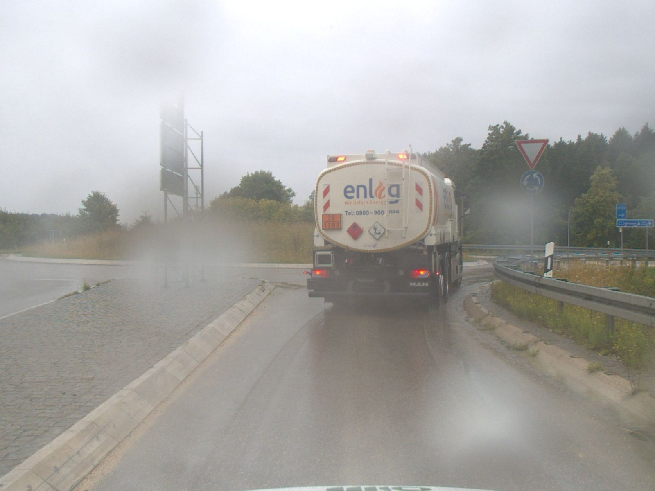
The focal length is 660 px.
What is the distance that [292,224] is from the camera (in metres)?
12.9

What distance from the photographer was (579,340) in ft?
29.8

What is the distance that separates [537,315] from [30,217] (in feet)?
195

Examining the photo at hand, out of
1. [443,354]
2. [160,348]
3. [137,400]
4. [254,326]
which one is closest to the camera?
[137,400]

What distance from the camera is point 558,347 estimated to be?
28.3ft

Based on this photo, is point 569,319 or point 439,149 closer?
point 569,319

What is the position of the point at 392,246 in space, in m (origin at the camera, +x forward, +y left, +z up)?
(12.57, -1.24, -0.02)

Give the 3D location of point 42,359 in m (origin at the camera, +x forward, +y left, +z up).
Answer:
(7.15, 3.04, -1.17)

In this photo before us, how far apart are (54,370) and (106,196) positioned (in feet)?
191

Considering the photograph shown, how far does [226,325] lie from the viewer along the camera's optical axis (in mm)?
10475

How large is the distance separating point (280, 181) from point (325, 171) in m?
0.91

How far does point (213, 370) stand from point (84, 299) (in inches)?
265

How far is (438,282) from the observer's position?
40.9 feet

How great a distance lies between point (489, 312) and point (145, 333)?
21.1ft

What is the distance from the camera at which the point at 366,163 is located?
12.7m

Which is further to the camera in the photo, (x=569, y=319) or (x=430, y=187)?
(x=430, y=187)

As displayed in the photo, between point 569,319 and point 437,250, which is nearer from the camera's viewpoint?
point 569,319

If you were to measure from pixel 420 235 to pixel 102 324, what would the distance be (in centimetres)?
592

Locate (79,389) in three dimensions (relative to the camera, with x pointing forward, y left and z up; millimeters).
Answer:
(5908, 2192, -1212)

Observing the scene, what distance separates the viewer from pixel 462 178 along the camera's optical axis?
487 inches

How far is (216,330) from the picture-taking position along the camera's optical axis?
385 inches

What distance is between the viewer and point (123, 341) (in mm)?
8395

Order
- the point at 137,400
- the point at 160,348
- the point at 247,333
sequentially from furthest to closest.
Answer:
the point at 247,333, the point at 160,348, the point at 137,400
